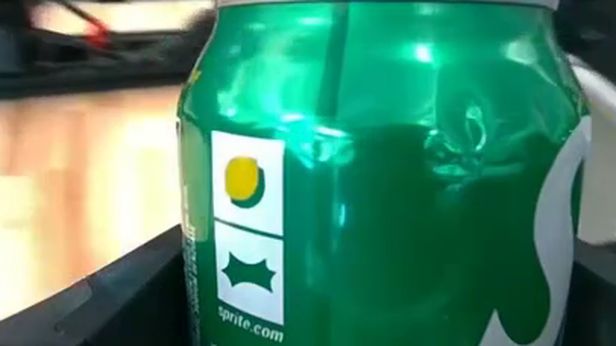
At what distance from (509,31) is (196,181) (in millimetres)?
49

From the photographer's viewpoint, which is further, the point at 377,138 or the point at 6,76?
the point at 6,76

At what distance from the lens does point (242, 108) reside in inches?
2.59

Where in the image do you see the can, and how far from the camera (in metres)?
(383, 196), 0.060 metres

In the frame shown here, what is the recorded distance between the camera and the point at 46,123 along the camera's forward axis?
1.275ft

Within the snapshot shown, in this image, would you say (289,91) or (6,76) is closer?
(289,91)

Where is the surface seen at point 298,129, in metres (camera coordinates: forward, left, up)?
(0.062, 0.001, 0.005)

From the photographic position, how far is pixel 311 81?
0.062m

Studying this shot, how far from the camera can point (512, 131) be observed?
0.203 ft

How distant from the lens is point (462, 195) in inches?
2.39

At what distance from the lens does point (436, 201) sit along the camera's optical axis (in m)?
0.061

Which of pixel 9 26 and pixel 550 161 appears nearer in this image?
pixel 550 161

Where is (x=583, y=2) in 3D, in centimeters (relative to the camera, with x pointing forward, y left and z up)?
(56.4, -32.6, 20.2)

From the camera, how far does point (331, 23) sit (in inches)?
2.48

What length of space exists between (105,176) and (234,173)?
12.43 inches

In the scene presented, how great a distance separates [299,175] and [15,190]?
33.4cm

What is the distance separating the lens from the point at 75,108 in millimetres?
406
